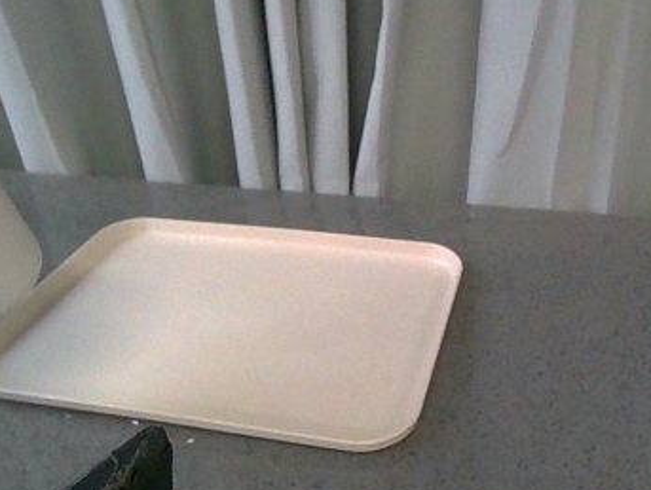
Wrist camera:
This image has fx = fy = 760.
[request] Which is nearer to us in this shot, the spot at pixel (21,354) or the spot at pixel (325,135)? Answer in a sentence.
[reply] I'd say the spot at pixel (21,354).
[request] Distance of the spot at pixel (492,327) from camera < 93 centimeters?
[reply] Yes.
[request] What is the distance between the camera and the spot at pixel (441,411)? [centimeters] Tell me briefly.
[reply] Close to 45.0 centimeters.
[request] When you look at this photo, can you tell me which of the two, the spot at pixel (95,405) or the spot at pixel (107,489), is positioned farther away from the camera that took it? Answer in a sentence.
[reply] I think the spot at pixel (95,405).
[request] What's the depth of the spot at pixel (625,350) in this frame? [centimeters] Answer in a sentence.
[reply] The spot at pixel (625,350) sits about 48.5 centimeters away.
